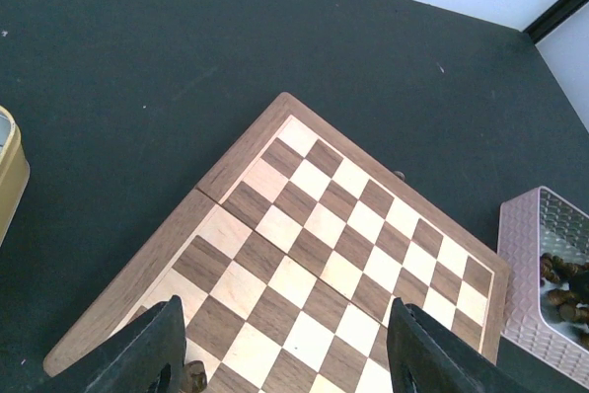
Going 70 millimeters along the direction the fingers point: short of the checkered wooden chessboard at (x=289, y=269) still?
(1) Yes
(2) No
1

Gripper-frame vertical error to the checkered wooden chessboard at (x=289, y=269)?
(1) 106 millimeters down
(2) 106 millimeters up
1

